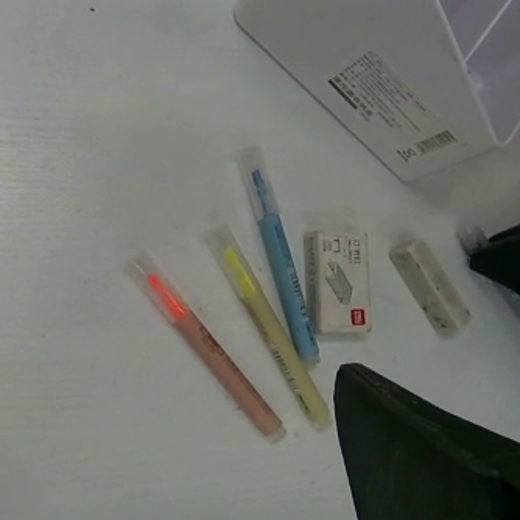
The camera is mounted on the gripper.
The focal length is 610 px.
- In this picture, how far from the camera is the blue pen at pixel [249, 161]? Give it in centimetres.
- 32.3 cm
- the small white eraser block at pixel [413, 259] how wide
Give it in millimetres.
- 21 mm
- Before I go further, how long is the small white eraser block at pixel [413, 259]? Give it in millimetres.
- 57 mm
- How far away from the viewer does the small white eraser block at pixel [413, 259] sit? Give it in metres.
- 0.326 m
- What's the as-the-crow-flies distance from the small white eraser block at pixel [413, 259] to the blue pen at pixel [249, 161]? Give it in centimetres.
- 10.2 cm
